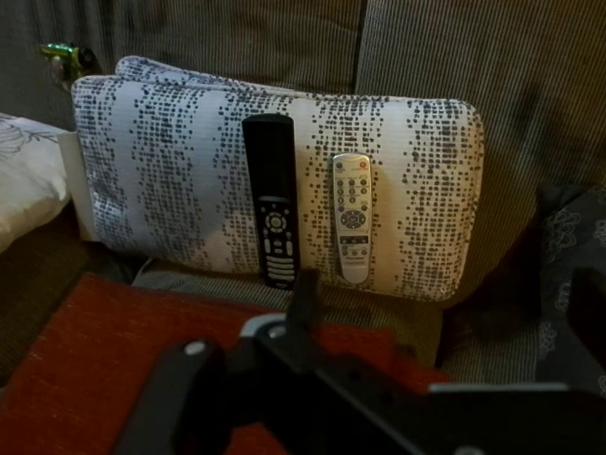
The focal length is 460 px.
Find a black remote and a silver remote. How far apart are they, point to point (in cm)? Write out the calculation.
Black remote: at (269, 136), depth ~ 52.8 cm
Silver remote: at (350, 163), depth ~ 54.7 cm
Difference in the image plane ~ 9.6 cm
Depth difference = 54.7 - 52.8 = 1.9 cm
Total distance = sqrt(difference in the image plane**2 + depth difference**2) = sqrt(9.6**2 + 1.9**2) = 9.8 cm
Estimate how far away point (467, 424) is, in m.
0.075
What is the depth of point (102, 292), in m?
0.591
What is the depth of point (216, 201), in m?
0.600
